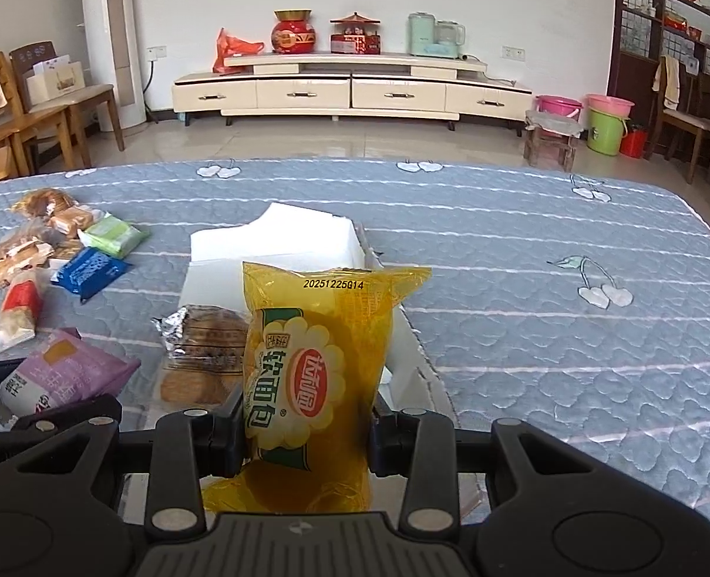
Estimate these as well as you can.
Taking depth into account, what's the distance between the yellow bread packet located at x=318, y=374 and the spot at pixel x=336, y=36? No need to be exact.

2.55 meters

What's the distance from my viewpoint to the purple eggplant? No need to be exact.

purple eggplant not visible

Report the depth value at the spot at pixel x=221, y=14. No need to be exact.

2.20 meters

